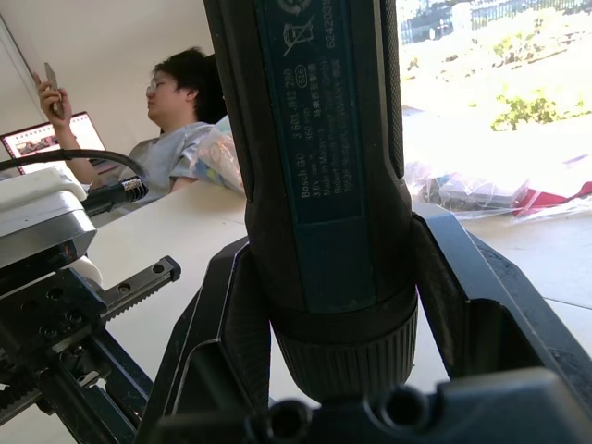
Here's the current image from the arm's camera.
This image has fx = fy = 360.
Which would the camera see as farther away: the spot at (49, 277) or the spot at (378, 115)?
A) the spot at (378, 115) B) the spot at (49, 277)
B
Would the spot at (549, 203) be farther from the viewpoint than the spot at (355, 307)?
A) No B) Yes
B
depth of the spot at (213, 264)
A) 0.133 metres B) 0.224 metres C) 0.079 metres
C
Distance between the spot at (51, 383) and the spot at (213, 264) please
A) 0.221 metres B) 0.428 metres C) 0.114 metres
C
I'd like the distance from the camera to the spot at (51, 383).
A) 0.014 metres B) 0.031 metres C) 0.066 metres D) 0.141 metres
D
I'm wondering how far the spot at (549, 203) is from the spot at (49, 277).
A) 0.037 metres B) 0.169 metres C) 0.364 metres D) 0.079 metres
C
